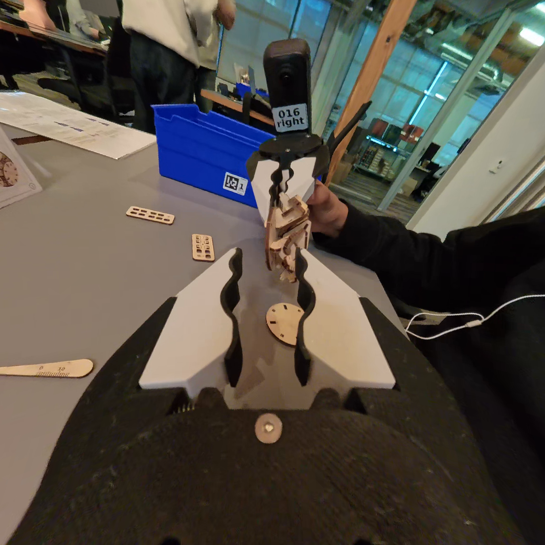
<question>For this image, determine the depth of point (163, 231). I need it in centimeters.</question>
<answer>~28.9 cm</answer>
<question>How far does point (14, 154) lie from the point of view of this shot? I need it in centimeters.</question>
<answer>~24.3 cm</answer>
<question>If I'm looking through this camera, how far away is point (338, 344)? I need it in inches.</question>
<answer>~2.9 in</answer>
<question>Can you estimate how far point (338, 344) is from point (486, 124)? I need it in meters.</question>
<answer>~3.416 m</answer>
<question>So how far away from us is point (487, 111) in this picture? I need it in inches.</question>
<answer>~150.1 in</answer>
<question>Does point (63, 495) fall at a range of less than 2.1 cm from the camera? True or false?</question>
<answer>False</answer>
